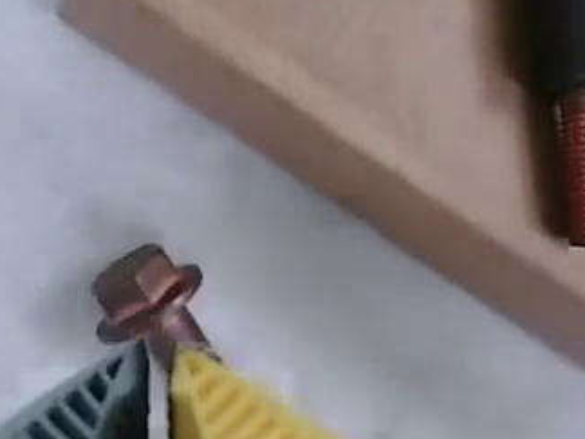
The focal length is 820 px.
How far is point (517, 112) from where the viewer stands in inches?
6.56

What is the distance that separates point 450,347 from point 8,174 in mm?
90

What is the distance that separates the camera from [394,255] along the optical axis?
0.16m

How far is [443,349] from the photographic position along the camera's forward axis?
0.541 feet

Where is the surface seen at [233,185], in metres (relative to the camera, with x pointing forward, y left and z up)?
(0.149, 0.011, 0.006)

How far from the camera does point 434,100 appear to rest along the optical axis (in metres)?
0.16

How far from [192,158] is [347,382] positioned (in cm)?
5.2

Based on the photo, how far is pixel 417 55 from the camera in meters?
0.16

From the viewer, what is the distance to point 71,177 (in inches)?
5.38

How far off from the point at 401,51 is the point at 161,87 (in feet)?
0.15

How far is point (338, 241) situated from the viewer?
158 mm

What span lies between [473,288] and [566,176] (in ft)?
0.10

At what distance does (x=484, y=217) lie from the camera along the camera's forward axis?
0.13m

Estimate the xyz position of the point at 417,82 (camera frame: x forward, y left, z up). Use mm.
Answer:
(158, -23, 26)

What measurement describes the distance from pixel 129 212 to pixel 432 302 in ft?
0.20

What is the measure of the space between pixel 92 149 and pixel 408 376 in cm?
7.5

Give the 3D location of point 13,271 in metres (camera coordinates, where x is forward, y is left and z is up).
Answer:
(0.134, 0.047, -0.009)

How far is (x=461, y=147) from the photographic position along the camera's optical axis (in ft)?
0.53
